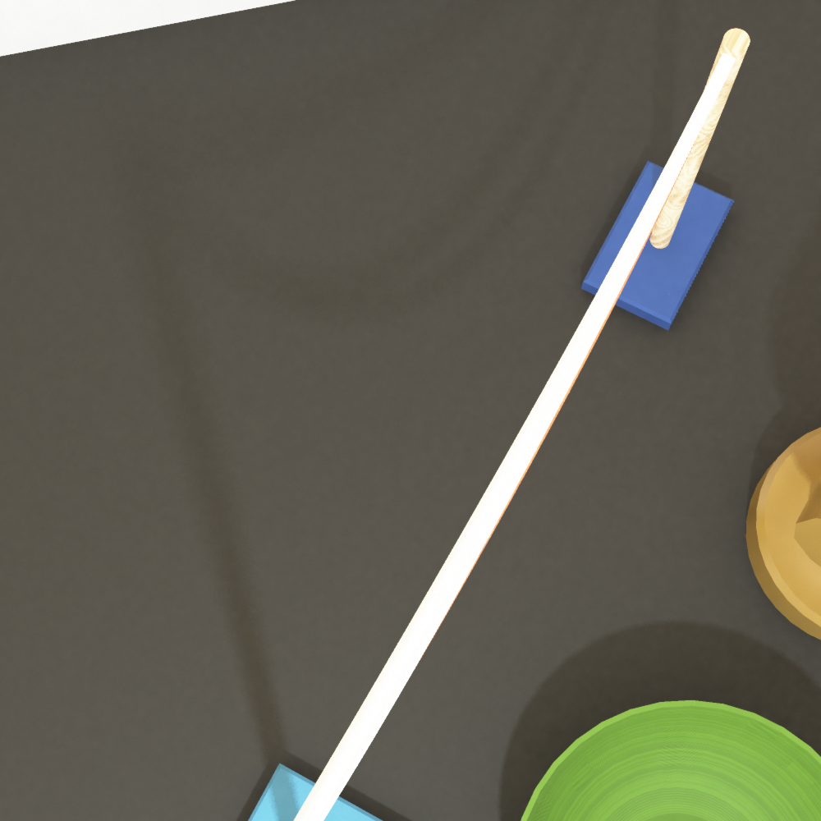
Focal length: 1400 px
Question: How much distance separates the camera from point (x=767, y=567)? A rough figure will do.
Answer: About 0.81 metres.

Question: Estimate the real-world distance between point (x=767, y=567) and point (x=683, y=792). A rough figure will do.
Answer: My estimate is 0.14 metres.

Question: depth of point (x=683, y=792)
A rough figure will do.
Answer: That's 0.80 metres.

